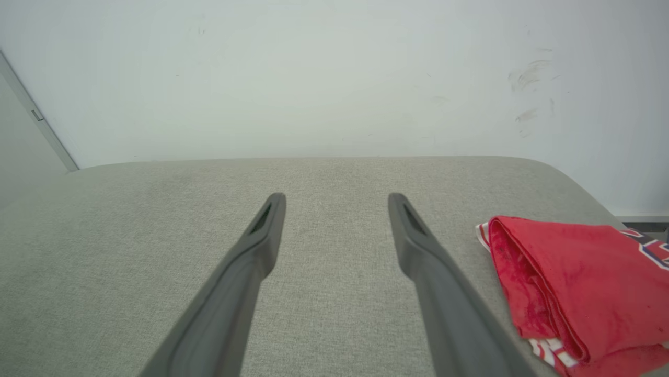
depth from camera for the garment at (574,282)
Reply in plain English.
It's 205 mm away.

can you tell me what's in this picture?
two grey gripper fingers reach out over a plain grey surface, with a folded red cloth with white and dark blue trim on the right and a pale, slightly scuffed wall behind.

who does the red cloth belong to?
i can't tell who owns it from a photo.

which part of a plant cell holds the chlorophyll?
the chloroplasts

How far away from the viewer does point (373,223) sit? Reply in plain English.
Depth: 334 mm.

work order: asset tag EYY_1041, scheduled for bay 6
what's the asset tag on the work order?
EYY_1041

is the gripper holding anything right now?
no, its fingers are open with nothing between them.

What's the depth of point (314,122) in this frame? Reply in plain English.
It's 675 mm away.

